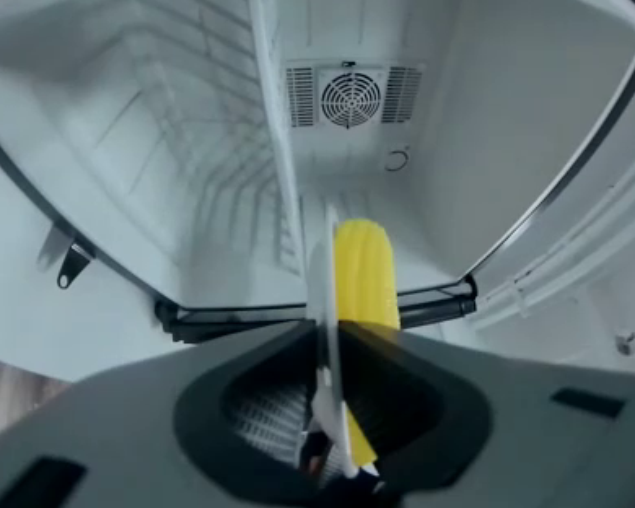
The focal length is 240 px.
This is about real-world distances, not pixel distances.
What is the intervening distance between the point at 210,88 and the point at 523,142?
1.172 feet

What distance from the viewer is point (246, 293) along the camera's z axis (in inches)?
13.62

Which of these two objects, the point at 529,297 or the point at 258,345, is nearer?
the point at 258,345

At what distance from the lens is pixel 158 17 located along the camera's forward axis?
15.8 centimetres

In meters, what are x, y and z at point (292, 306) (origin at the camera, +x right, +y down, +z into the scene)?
(-0.036, 0.075, 0.350)

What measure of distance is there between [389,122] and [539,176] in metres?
0.220

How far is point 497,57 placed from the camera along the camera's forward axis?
0.523ft

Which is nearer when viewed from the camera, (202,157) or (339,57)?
(339,57)

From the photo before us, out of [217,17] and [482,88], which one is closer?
[217,17]

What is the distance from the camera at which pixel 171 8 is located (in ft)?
0.506

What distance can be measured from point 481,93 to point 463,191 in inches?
4.98

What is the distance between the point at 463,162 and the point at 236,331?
0.384 m

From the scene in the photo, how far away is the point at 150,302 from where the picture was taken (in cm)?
32.2

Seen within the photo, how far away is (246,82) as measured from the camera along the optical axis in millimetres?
246

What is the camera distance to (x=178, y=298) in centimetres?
32.0

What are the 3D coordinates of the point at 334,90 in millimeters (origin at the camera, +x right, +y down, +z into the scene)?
(20, -203, 260)

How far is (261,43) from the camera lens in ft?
0.295

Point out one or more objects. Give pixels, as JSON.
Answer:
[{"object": "corn", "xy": [365, 272]}, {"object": "plate", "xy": [318, 315]}]
